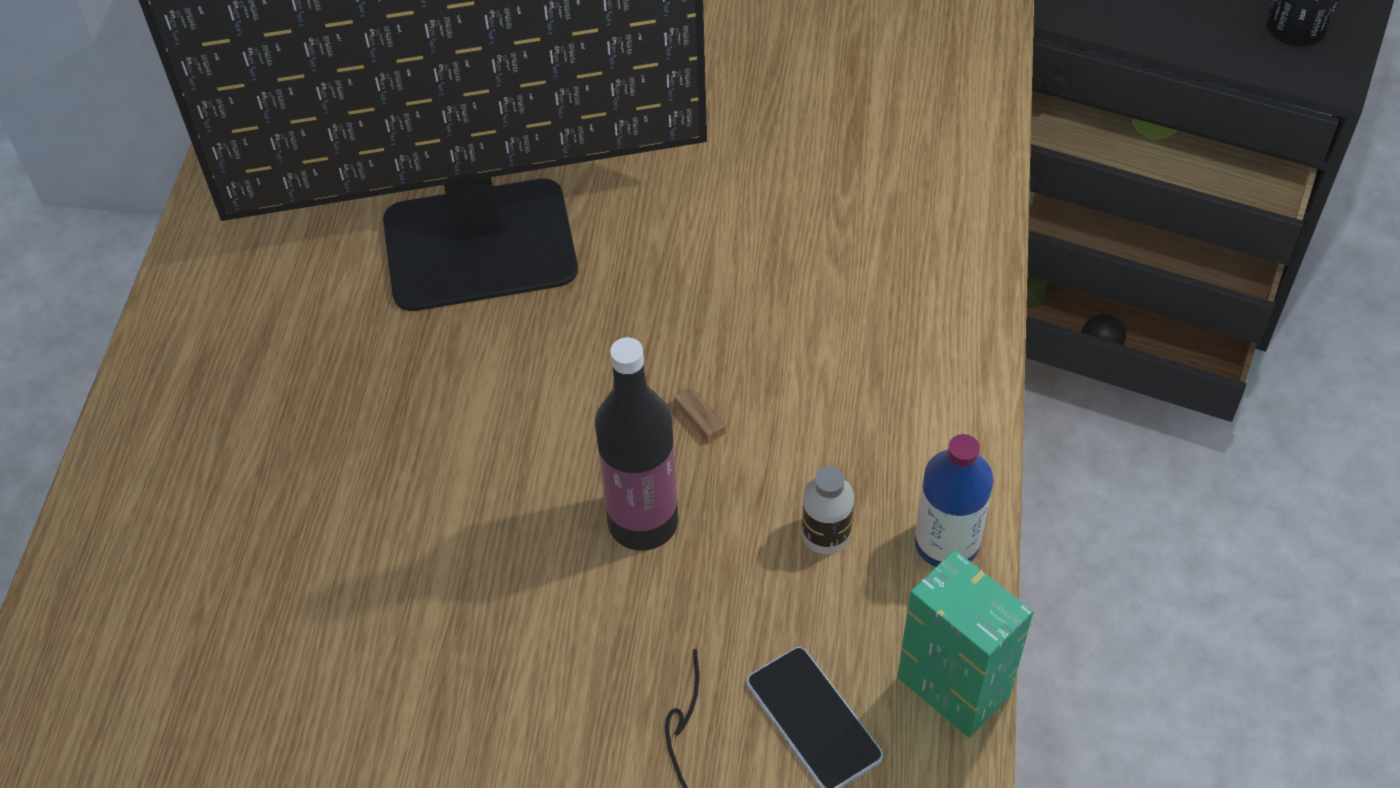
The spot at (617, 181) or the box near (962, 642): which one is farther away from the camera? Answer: the spot at (617, 181)
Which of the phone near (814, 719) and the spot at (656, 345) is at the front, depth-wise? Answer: the phone near (814, 719)
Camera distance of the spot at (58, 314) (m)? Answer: 2.87 meters
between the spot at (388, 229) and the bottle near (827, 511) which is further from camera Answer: the spot at (388, 229)
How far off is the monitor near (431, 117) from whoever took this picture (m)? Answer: 1.90 meters
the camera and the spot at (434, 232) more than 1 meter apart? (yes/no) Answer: yes
